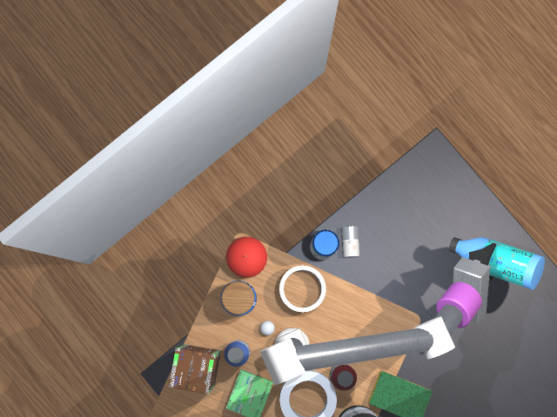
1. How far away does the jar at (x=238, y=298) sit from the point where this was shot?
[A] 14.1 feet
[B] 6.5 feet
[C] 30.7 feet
[B] 6.5 feet
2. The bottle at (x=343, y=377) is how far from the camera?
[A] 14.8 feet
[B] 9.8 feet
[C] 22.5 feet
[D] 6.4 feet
[D] 6.4 feet
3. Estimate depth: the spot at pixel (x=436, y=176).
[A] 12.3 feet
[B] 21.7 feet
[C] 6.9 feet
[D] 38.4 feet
[C] 6.9 feet
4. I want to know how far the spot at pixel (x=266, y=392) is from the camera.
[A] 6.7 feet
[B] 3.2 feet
[A] 6.7 feet
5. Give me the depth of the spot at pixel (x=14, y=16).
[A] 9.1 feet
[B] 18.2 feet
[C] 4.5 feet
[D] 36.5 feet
[A] 9.1 feet
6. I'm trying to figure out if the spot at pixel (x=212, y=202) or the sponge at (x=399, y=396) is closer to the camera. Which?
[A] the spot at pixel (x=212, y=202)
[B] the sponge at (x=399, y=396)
[B] the sponge at (x=399, y=396)
